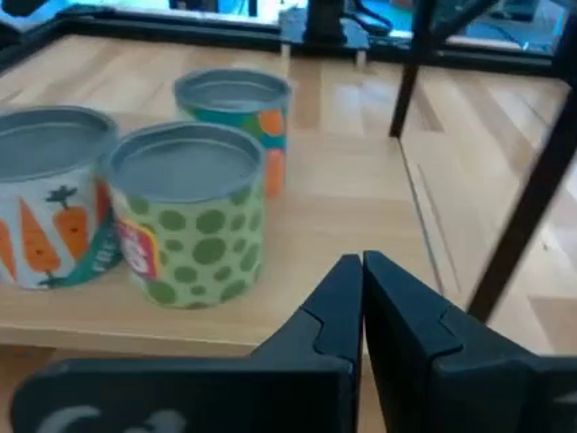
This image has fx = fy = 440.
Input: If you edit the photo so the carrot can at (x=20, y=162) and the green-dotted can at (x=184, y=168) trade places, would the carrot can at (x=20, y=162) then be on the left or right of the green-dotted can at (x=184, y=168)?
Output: right
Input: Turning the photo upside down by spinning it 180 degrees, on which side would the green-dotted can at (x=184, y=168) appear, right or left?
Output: right
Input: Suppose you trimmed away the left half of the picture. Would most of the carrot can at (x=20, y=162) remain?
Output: no
